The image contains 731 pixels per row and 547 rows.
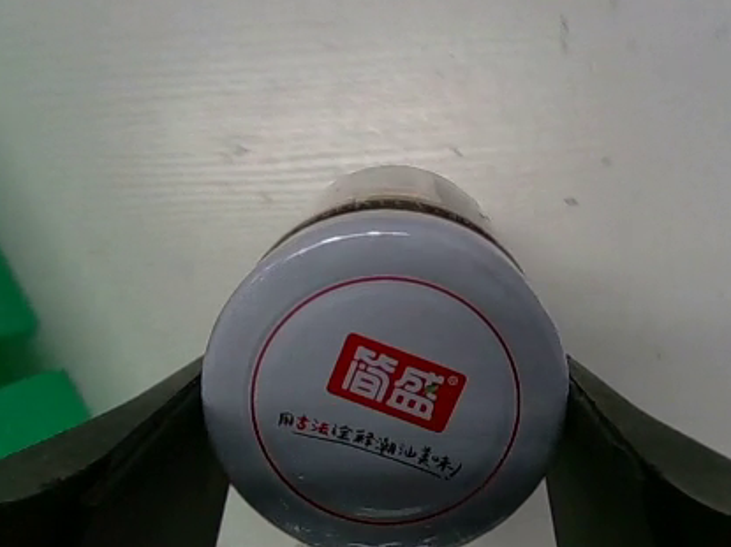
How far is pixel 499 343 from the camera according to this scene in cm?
10.8

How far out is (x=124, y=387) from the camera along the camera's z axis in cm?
30.8

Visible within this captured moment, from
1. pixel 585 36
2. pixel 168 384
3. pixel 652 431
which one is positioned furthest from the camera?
pixel 585 36

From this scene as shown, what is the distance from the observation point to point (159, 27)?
0.297 metres

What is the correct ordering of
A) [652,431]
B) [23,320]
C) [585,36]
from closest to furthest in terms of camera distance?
[652,431] → [585,36] → [23,320]

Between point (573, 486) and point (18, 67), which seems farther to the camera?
point (18, 67)

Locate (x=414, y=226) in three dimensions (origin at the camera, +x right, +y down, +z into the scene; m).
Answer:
(0.008, -0.007, 0.107)

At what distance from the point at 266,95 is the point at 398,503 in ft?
0.711

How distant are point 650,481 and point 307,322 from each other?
0.183 feet

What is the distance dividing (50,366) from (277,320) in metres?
0.238

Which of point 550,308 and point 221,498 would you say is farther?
point 550,308

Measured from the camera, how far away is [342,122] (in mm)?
291

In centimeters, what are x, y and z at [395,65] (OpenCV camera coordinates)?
(1.3, -8.6, 28.7)

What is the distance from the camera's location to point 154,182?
301 mm

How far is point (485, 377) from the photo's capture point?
0.357 ft

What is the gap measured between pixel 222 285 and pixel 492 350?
20.8 cm

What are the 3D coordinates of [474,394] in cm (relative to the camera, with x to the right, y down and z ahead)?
(1.8, 2.0, 10.9)

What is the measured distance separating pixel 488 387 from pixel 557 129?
19.8cm

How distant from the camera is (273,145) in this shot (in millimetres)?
294

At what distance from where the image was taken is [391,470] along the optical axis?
113mm

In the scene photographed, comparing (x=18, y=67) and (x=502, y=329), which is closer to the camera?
(x=502, y=329)

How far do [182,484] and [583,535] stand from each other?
63mm

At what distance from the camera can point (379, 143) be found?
289 mm
